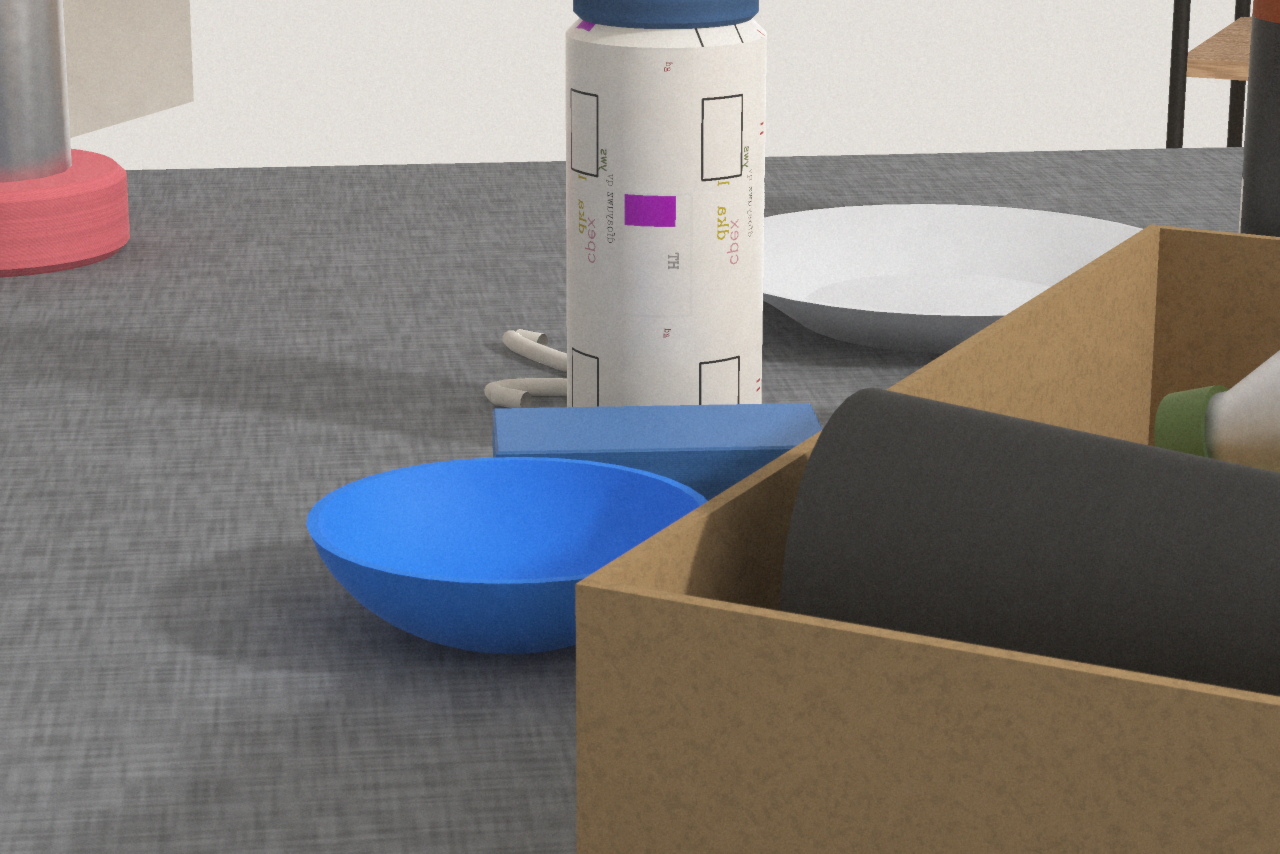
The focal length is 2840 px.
Quick one: depth of the plate near (921, 268)? No need to be exact.
114 cm
How far away from the viewer does pixel (1138, 728) sit? No need to be exact.
51 cm
Quick one: pixel (1049, 242) nearer the lens than the bowl near (489, 541)? (Y/N)
N
From where the camera is, is pixel (638, 92) the more distant one compared to pixel (801, 255)? (Y/N)
N
Is the jar near (665, 202) nearer the camera than pixel (1034, 288) is? (Y/N)
Y
camera to pixel (1189, 278) distance pls
No need to be exact.
88 cm
Tell me how far into the scene pixel (11, 108) sits, measured from the camera. No need to be exact.
115 cm
